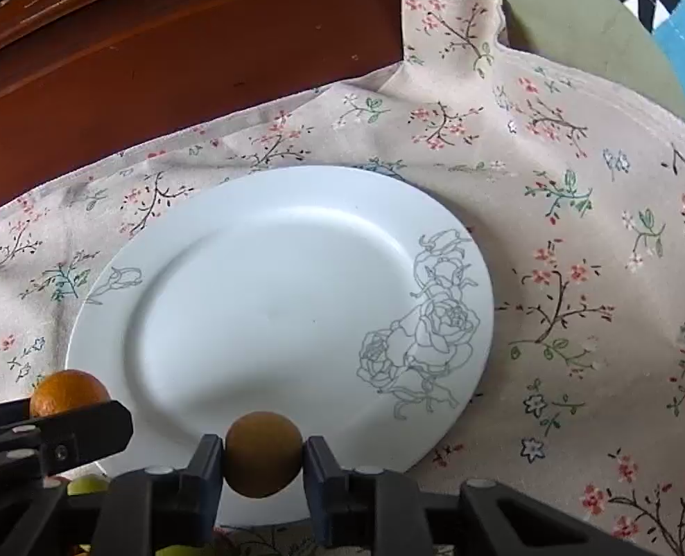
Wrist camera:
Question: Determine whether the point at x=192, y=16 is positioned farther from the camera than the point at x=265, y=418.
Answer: Yes

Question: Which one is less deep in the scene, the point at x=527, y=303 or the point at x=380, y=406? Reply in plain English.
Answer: Of the point at x=527, y=303 and the point at x=380, y=406, the one in front from the camera's view is the point at x=380, y=406.

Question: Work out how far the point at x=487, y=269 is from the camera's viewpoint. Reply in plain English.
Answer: The point at x=487, y=269 has a depth from the camera of 24.4 centimeters.

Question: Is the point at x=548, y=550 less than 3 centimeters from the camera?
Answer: No

